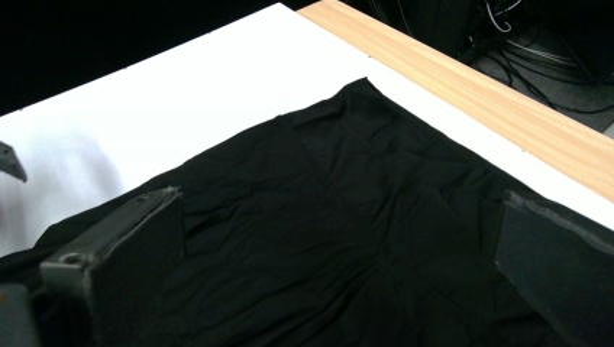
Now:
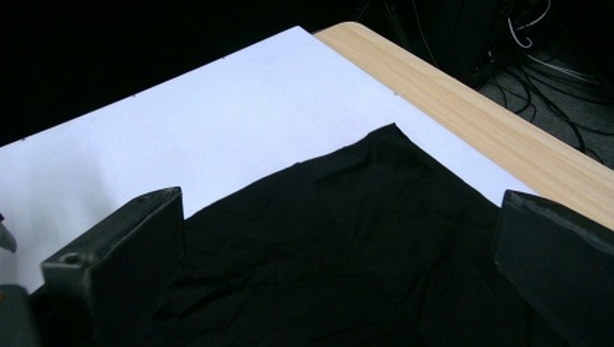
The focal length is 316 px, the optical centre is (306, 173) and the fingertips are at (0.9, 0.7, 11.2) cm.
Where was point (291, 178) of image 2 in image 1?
[273, 127]
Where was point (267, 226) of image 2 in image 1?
[251, 167]
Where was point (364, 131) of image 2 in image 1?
[340, 88]
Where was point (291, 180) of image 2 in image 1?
[273, 128]
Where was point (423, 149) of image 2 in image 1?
[391, 99]
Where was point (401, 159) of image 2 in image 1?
[373, 108]
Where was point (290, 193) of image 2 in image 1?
[272, 139]
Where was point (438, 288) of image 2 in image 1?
[403, 208]
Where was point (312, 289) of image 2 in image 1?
[292, 215]
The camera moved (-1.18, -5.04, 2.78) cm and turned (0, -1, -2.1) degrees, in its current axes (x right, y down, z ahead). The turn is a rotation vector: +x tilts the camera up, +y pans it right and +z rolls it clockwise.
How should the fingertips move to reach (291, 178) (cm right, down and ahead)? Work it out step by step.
Same point in image 1: (273, 127)
Lens distortion: small
With the camera's turn undone = (273, 127) rotated by (0, 1, 2.1) degrees = (280, 126)
Parallax in y = 126 − 178 = -52 px
Pixels from centre = 126 − 173 = -47 px
Depth = (focal length × move down − pixels from centre × move ahead) / parallax = (316 × (-5.04) − (-47) × 2.78) / (-52) = (-1592.64 − (-130.66)) / (-52) = -1461.98 / (-52) = 28.1 cm
Right of the camera = (x − centre x) × depth / focal length = (291 − 306) × 28.1 / 316 = -1.3 cm
Down from the camera = (y − centre y) × depth / focal length = (178 − 173) × 28.1 / 316 = 0.4 cm
From the fingertips = (right, down, depth) − fingertips = (-1.3, 0.4, 28.1) − (0.9, 0.7, 11.2) = (-2.2, -0.3, 16.9) cm
Would closing now pinch that exact spot? no
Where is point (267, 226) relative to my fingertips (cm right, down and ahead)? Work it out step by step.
Same point in image 1: (251, 167)
Lens distortion: small
With the camera's turn undone = (251, 167) rotated by (0, 1, 2.1) degrees = (257, 165)
Parallax in y = 165 − 226 = -61 px
Pixels from centre = 165 − 173 = -8 px
Depth = (focal length × move down − pixels from centre × move ahead) / parallax = (316 × (-5.04) − (-8) × 2.78) / (-61) = (-1592.64 − (-22.24)) / (-61) = -1570.4 / (-61) = 25.7 cm
Right of the camera = (x − centre x) × depth / focal length = (267 − 306) × 25.7 / 316 = -3.2 cm
Down from the camera = (y − centre y) × depth / focal length = (226 − 173) × 25.7 / 316 = 4.3 cm
From the fingertips = (right, down, depth) − fingertips = (-3.2, 4.3, 25.7) − (0.9, 0.7, 11.2) = (-4.1, 3.6, 14.5) cm
Would closing now pinch that exact spot? no
